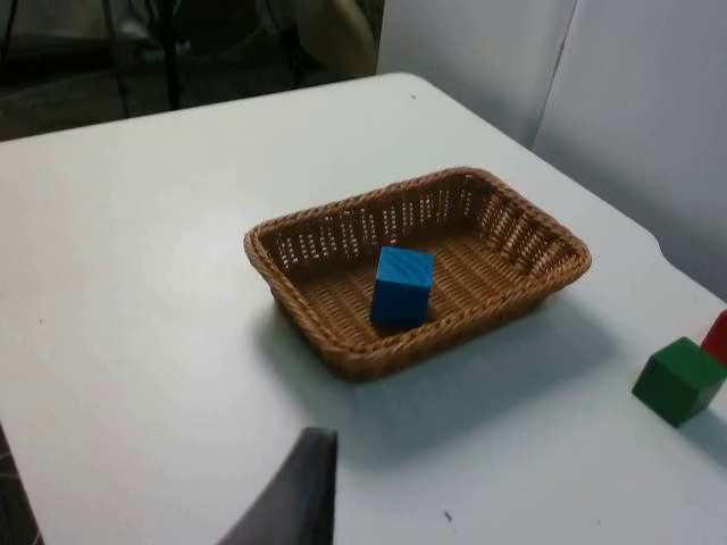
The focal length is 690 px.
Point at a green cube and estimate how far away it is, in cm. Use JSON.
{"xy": [679, 379], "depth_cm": 58.1}
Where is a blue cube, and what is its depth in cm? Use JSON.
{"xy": [404, 271], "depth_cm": 61.8}
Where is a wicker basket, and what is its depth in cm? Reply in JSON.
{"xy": [503, 254], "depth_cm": 74.7}
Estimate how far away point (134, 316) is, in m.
0.630
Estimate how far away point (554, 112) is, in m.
0.983
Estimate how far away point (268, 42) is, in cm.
289.4
